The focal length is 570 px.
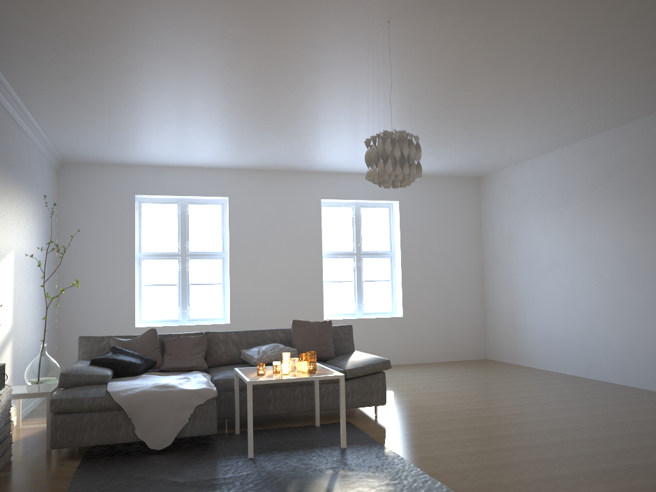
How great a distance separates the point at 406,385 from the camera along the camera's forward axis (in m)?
6.45

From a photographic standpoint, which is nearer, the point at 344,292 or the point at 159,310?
the point at 159,310

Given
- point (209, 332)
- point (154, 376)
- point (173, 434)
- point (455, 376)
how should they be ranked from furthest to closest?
1. point (455, 376)
2. point (209, 332)
3. point (154, 376)
4. point (173, 434)

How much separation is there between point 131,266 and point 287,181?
2.39m

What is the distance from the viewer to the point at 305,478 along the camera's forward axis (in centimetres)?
328

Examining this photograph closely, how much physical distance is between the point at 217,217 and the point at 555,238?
4481 mm

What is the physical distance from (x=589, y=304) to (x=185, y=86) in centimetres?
503

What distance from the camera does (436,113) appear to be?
5518mm

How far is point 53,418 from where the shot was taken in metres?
3.74

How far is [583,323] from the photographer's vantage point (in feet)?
21.9

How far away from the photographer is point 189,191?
759 centimetres

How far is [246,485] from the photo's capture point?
10.5 feet

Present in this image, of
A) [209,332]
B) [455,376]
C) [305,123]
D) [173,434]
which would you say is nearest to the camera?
[173,434]

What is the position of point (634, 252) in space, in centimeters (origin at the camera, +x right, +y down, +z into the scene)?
(322, -3, 596)

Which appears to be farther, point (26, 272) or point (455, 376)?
point (455, 376)

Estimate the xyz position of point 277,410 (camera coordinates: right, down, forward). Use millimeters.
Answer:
(-413, 1265, 4609)

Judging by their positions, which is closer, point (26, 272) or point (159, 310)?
point (26, 272)

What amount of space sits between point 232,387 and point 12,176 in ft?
8.89

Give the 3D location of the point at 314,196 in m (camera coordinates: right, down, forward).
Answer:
(-0.19, -0.82, 8.07)

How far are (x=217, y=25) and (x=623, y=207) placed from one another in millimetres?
4707

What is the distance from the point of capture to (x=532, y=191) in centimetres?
759

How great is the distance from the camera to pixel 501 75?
15.0 feet

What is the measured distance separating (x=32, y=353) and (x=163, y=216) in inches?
103
